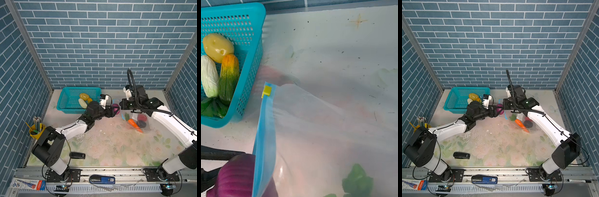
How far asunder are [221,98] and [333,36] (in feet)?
0.963

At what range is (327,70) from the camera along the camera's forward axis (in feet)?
1.333

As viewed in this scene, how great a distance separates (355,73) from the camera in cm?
39.6

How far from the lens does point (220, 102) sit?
359mm

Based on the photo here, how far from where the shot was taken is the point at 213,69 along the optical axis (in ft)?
1.264

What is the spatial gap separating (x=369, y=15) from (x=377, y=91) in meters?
0.170

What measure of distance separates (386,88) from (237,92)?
0.280m

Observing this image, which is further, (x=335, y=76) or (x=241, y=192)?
(x=335, y=76)

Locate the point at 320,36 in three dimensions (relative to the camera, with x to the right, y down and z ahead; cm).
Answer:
(4.3, -13.5, 44.2)

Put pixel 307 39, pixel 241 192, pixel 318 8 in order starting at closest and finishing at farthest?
pixel 241 192
pixel 307 39
pixel 318 8

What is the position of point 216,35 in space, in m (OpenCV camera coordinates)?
(-0.210, -0.153, 0.402)

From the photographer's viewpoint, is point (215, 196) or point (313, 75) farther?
point (313, 75)

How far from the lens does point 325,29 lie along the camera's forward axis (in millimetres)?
446

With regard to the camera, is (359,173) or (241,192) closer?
(241,192)

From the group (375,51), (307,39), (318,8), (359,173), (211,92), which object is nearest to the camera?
(359,173)

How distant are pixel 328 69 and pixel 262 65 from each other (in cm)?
16.0

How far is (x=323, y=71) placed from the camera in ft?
1.334

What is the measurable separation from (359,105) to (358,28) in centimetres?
16.8

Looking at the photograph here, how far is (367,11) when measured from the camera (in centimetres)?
44.7

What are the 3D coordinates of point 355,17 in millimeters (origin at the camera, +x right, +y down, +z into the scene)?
(114, -167, 446)

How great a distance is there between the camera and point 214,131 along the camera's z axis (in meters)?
0.387

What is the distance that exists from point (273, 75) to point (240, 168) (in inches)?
12.53

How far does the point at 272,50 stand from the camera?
44.8cm
